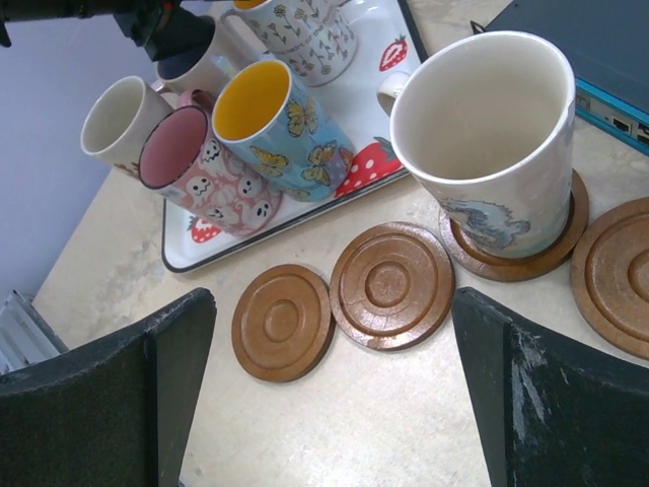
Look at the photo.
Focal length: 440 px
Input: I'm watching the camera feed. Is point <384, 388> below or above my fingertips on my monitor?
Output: below
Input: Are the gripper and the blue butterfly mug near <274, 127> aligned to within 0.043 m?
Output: no
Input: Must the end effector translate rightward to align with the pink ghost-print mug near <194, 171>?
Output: no
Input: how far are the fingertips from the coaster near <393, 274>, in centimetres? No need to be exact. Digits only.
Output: 23
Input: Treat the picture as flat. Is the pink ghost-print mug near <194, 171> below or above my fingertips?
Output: above
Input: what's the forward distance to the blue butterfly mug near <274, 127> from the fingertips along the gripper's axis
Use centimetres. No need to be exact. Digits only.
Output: 21
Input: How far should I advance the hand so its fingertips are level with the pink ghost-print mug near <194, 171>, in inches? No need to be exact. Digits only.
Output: 8
